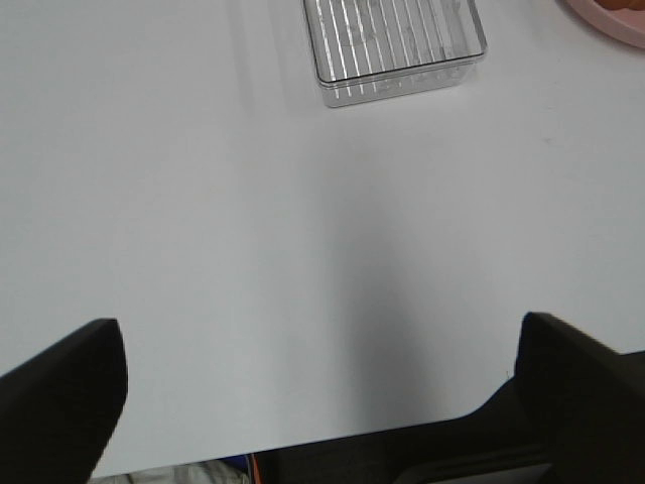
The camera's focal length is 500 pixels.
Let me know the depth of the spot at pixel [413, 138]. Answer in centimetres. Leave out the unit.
41.6

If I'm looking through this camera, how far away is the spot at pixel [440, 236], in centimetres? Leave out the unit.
39.2

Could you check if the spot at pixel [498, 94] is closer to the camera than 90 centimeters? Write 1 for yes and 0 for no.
1

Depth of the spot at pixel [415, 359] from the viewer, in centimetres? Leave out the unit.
36.7

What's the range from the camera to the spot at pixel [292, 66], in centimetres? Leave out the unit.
43.8

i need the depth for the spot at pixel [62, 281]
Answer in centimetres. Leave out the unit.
39.3

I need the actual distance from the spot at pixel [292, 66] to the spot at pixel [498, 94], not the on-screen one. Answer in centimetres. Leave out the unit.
17.8

